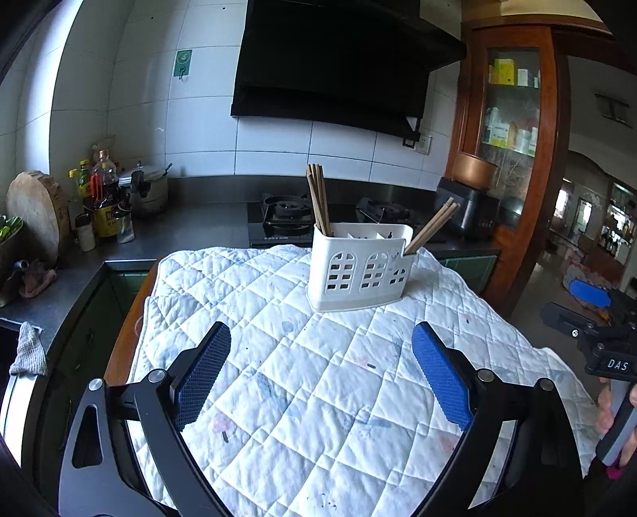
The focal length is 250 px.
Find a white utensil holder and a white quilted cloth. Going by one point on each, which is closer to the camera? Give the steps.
White utensil holder: at (359, 268), depth: about 40.1 cm
White quilted cloth: at (321, 415), depth: about 24.9 cm
Depths: 24.9 < 40.1
Closer: white quilted cloth
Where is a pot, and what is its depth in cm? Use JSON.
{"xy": [147, 182], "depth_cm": 67.9}
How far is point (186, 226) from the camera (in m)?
0.729
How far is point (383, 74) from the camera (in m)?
0.852
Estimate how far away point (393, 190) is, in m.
1.237
